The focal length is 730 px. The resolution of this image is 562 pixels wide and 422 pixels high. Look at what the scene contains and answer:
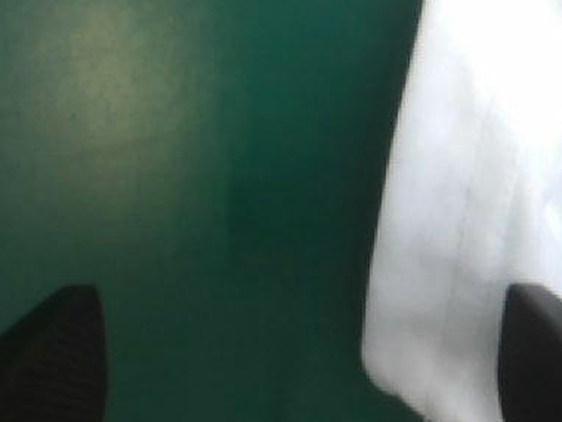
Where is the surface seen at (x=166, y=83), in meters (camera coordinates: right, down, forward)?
(-0.023, -0.026, 0.148)

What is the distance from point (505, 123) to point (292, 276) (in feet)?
0.184

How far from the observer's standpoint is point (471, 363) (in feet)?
0.457

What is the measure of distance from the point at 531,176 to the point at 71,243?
0.319ft

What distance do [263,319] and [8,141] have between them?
0.067 metres

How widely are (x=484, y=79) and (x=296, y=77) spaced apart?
37 mm

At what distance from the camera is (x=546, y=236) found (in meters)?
0.132

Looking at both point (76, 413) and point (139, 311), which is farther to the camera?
point (139, 311)

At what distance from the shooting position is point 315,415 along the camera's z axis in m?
0.165

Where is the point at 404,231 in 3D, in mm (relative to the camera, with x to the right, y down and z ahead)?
(23, 4, 135)

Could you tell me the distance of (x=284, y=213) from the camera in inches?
6.01

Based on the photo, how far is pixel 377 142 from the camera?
14.5cm

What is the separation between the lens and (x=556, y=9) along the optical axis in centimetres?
12.5

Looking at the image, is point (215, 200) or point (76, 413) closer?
point (76, 413)

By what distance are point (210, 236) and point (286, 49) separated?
0.141 ft

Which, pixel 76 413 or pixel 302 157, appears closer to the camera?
pixel 76 413

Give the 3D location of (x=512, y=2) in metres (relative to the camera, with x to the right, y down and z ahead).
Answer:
(0.040, -0.036, 0.124)

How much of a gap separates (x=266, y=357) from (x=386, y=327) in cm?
3.2

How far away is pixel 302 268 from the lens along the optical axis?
0.155 meters

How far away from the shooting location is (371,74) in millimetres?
141

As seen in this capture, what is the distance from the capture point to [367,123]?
14.4 cm
